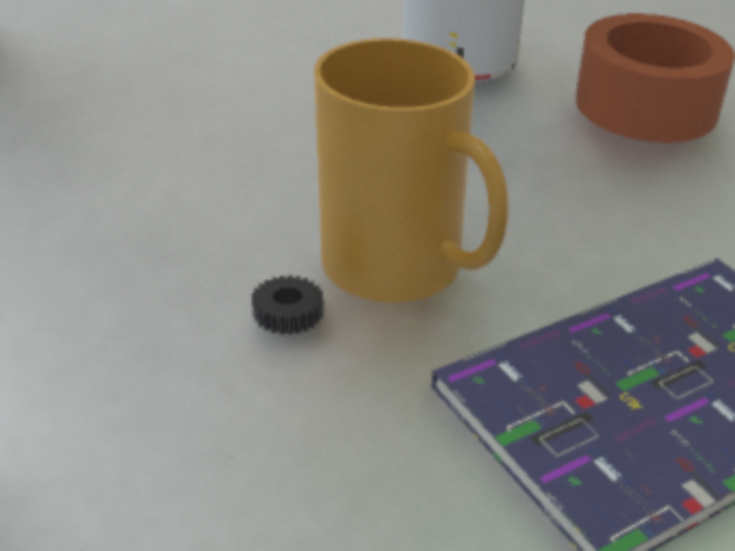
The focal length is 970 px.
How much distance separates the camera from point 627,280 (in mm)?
544

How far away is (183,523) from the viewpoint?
408mm

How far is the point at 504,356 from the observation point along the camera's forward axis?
474 mm

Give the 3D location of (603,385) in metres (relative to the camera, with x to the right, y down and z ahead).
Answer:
(0.115, 0.053, 0.458)

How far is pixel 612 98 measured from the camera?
671 millimetres

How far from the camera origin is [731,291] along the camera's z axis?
1.698 feet

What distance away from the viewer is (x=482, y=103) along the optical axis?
2.341 ft

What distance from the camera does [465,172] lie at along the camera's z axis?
508 mm

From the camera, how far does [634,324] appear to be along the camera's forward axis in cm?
49.5

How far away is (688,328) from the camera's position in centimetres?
49.2
